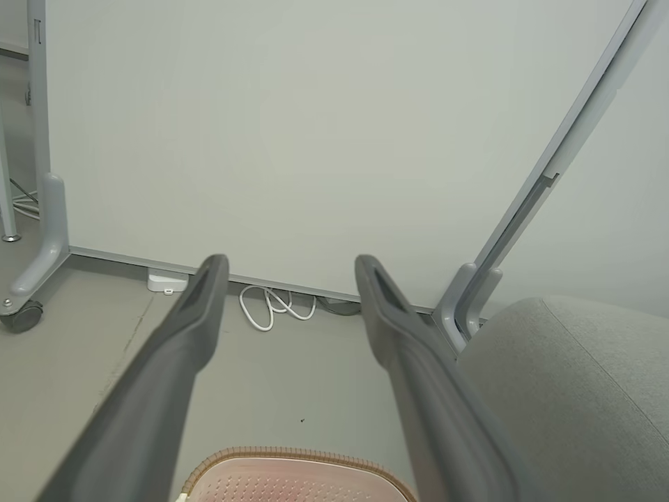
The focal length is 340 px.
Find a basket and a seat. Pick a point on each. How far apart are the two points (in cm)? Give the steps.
Basket: pixel (290, 455), depth ≈ 41.2 cm
Seat: pixel (611, 390), depth ≈ 41.5 cm
Gap across the image ≈ 41.4 cm
Depth gap = 41.5 − 41.2 = 0.3 cm
Straight-line distance = √(gap across the image² + depth gap²) = √(41.4² + 0.3²) = 41.4 cm
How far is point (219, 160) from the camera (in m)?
0.66
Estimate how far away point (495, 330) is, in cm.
61.0
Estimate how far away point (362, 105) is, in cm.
62.6
